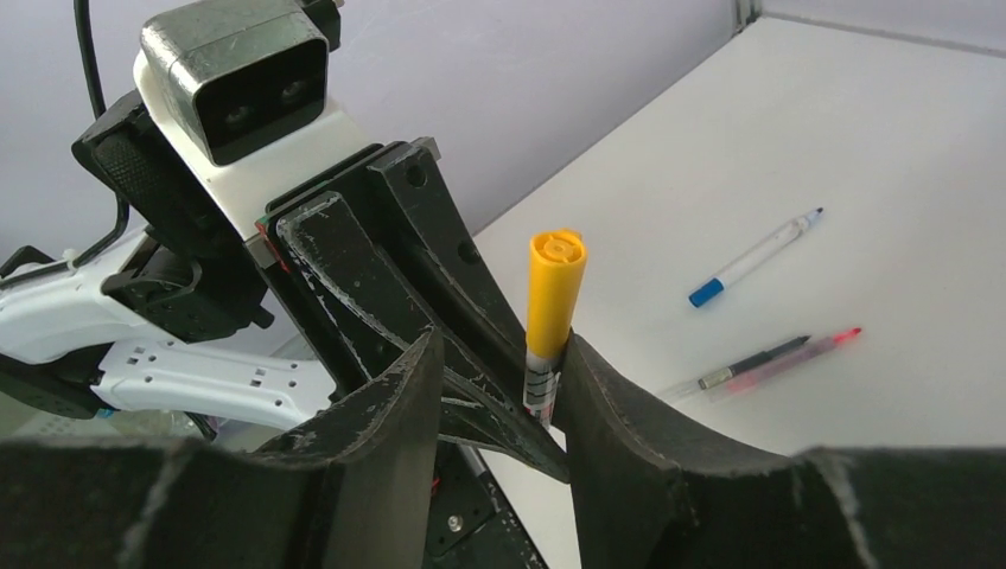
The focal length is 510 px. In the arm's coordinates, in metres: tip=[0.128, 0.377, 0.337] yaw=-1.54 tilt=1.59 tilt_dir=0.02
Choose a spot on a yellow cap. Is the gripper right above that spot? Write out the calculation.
Yellow cap: at (556, 245)
Where the gripper would land: (523, 368)
Offset right in the image ≈ 0.029 m
Offset up in the image ≈ -0.005 m, ignoring height (the point only appears above the landing spot because of the viewpoint)
Image right, in the arm's axes = (cos(yaw), sin(yaw)) = (cos(-1.54), sin(-1.54)) = (0.031, -1.000)
Image up, in the arm's axes = (-sin(yaw), cos(yaw)) = (1.000, 0.031)
Move = offset right × image right + offset up × image up = 0.029 × (0.031, -1.000) + (-0.005) × (1.000, 0.031) = (-0.004, -0.029) m
New position = tip + move = (0.128, 0.377) + (-0.004, -0.029) = (0.124, 0.348) m
Distance to move = √((-0.004)² + (-0.029)²) = 0.029 m
Lined up (within 0.02 m)? 0.029 ≥ 0.02, so no
